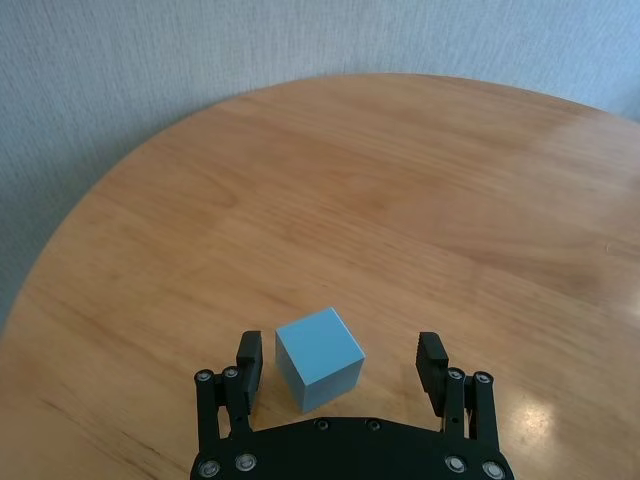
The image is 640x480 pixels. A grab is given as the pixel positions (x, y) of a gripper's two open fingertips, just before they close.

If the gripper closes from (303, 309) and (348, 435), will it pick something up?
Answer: Yes

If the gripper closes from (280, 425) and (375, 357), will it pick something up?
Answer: Yes

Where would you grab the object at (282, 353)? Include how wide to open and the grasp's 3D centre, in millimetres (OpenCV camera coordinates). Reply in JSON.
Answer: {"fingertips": [[265, 391], [362, 346]], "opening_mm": 54, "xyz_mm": [1, 60, 191]}

